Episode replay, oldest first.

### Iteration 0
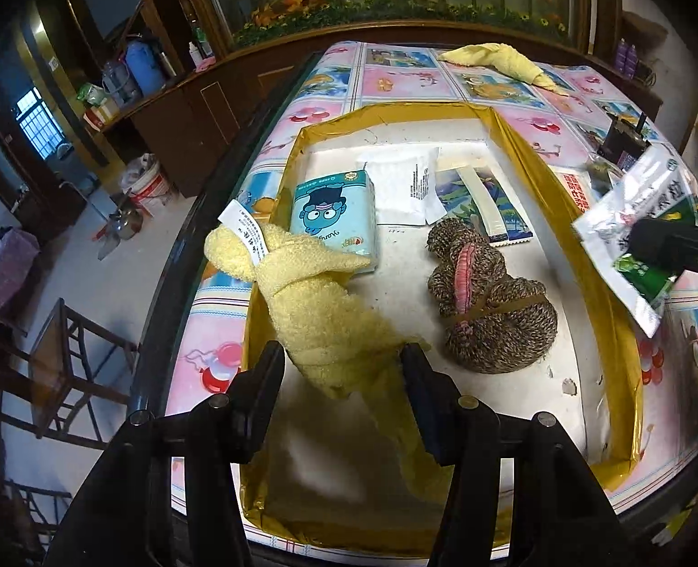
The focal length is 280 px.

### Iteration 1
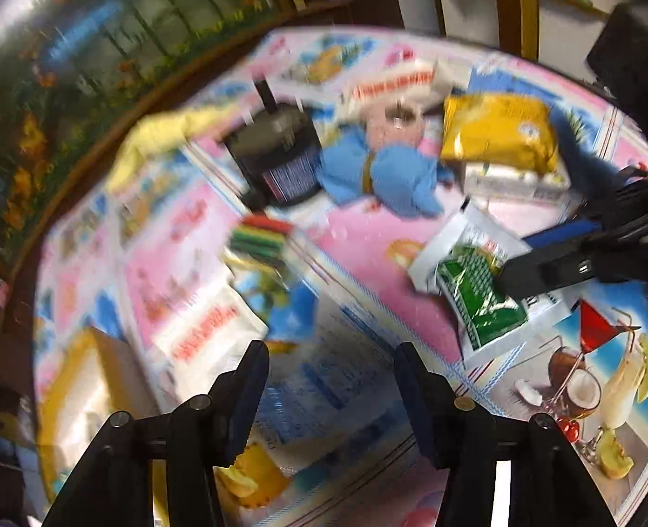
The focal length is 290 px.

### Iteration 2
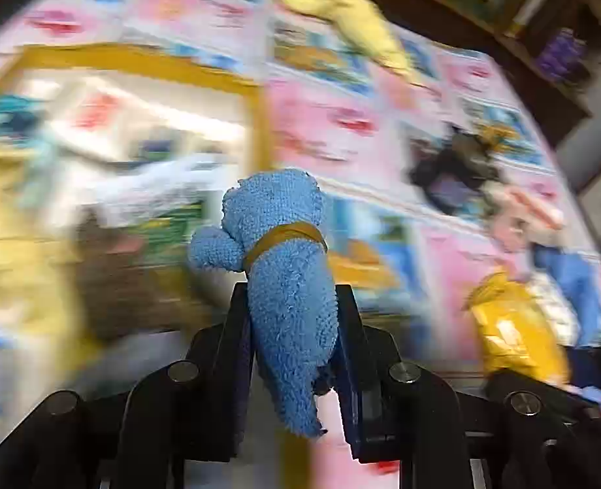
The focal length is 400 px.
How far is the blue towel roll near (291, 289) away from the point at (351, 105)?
About 33.8 centimetres
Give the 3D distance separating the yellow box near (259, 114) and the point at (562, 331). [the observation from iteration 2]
About 31.5 centimetres
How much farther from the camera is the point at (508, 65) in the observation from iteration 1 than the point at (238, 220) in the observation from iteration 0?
7.9 centimetres
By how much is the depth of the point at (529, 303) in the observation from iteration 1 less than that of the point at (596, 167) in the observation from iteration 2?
129.7 centimetres
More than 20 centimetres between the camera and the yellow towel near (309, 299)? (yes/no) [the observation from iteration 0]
No
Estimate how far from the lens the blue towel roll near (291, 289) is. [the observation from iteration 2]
About 10.3 centimetres
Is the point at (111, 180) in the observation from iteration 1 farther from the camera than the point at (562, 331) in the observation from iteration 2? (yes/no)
Yes
